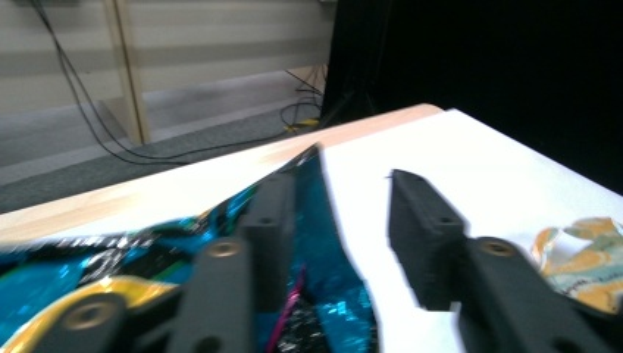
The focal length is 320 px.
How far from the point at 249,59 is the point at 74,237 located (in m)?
1.44

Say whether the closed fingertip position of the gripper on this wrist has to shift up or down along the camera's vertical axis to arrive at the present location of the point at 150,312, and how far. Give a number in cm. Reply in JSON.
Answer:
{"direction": "down", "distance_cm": 1.9}

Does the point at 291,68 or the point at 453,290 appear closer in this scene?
the point at 453,290

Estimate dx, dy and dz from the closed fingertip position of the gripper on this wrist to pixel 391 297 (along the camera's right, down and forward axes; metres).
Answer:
(0.055, 0.091, 0.146)

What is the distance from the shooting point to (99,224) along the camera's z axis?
267 mm

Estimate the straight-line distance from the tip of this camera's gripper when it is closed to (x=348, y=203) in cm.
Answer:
22.6

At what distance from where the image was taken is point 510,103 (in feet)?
3.94

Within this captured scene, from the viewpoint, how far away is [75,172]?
1.19m

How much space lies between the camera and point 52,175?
1.16 metres

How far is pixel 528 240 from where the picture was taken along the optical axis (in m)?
0.34

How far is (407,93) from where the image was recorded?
4.990ft

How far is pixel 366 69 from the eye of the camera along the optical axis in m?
1.43

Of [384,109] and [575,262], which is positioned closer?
[575,262]

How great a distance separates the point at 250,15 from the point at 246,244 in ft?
5.10

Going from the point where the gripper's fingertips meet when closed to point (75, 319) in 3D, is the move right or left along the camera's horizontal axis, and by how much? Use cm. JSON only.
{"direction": "left", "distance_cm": 4.9}

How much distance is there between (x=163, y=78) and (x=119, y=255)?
124.7cm

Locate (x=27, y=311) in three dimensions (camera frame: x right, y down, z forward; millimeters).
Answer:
(-184, 87, 205)

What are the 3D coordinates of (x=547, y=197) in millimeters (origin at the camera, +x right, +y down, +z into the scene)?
(303, 27, 407)

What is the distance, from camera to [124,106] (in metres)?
1.26

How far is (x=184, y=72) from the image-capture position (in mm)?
1358

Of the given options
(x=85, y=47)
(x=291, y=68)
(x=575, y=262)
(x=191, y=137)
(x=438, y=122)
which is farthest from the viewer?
(x=291, y=68)

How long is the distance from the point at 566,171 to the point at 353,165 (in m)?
0.33

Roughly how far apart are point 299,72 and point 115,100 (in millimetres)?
973

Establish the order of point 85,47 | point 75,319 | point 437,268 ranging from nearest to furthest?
point 75,319, point 437,268, point 85,47

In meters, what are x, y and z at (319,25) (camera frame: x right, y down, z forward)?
(0.043, -0.825, 1.738)

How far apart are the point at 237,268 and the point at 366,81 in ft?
4.91

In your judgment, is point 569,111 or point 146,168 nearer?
point 569,111
